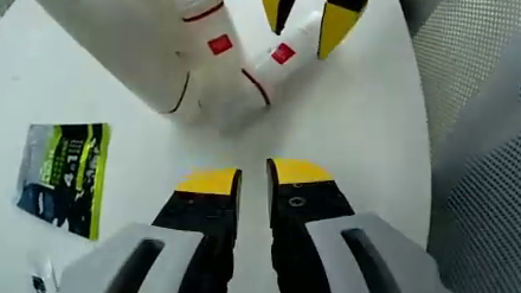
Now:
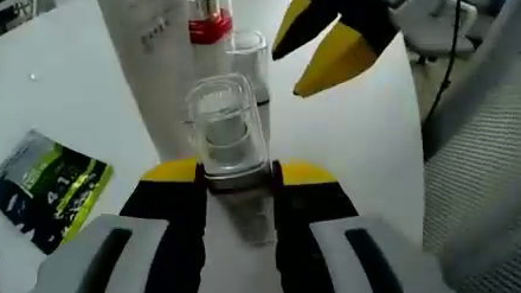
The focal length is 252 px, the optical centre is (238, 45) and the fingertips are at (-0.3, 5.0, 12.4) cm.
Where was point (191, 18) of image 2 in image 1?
out of view
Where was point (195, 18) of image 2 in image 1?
out of view
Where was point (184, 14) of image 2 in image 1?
out of view
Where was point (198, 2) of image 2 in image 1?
out of view
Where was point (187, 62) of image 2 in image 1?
out of view
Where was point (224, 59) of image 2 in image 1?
out of view
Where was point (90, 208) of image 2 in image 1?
[103, 174]
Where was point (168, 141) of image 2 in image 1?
[145, 83]
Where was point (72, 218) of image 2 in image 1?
[92, 190]
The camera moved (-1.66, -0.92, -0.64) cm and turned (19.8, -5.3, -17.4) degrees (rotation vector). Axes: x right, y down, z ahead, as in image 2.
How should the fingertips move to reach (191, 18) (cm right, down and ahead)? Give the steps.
Same point in image 1: out of view, so can't triangulate
Estimated depth: about 16.1 cm
Right of the camera = (x - centre x) * depth / focal length = (191 - 238) * 16.1 / 252 = -3.0 cm
Down from the camera = (y - centre y) * depth / focal length = (18 - 45) * 16.1 / 252 = -1.7 cm
Offset = (right, down, depth) - fingertips = (-3.0, -1.7, 16.1) - (-0.3, 5.0, 12.4) = (-2.7, -6.7, 3.7) cm
Would the fingertips close on that exact spot? no
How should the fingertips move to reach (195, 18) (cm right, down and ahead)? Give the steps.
Same point in image 1: out of view, so can't triangulate
Estimated depth: about 16.1 cm
Right of the camera = (x - centre x) * depth / focal length = (195 - 238) * 16.1 / 252 = -2.7 cm
Down from the camera = (y - centre y) * depth / focal length = (18 - 45) * 16.1 / 252 = -1.7 cm
Offset = (right, down, depth) - fingertips = (-2.7, -1.7, 16.1) - (-0.3, 5.0, 12.4) = (-2.4, -6.7, 3.7) cm
Would the fingertips close on that exact spot? no
